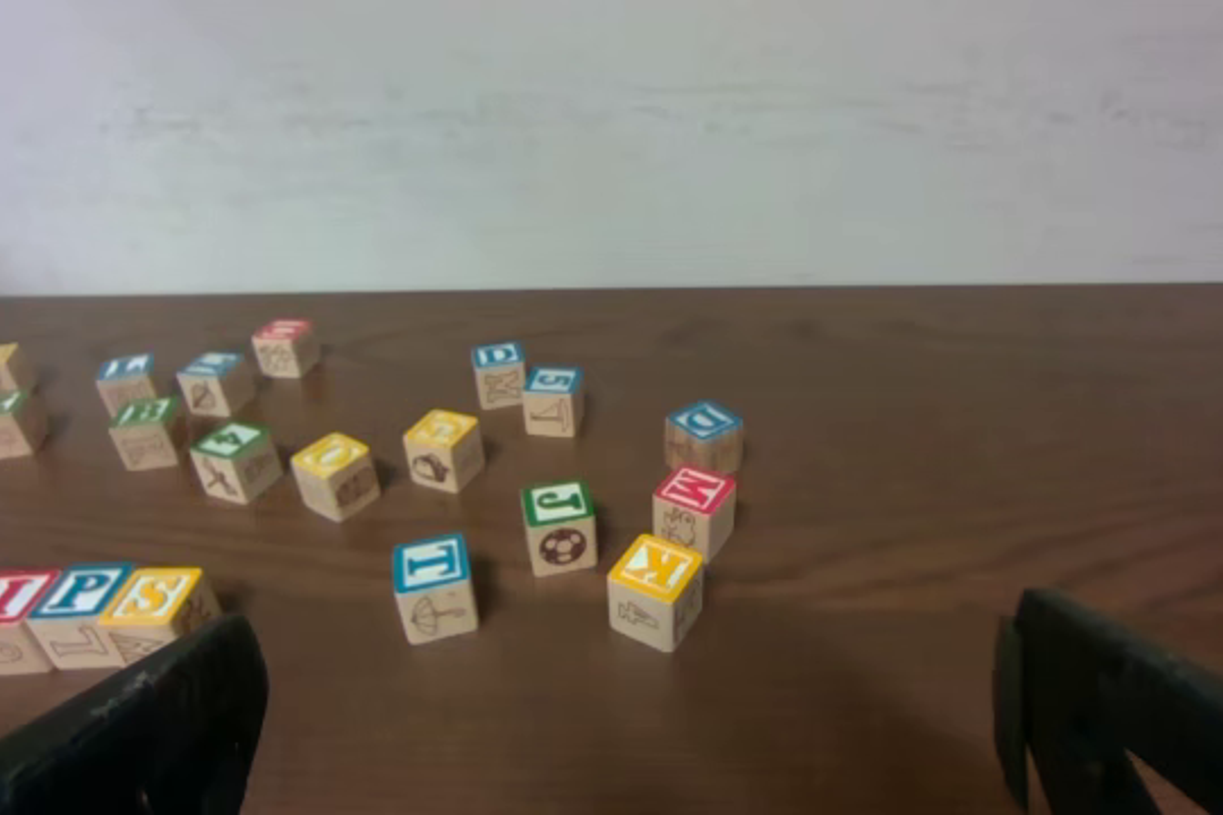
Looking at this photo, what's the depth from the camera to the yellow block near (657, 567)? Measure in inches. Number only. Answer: 11.7
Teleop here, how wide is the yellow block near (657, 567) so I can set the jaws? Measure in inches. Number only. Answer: 1.2
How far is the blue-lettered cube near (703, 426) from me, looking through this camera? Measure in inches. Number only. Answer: 15.2
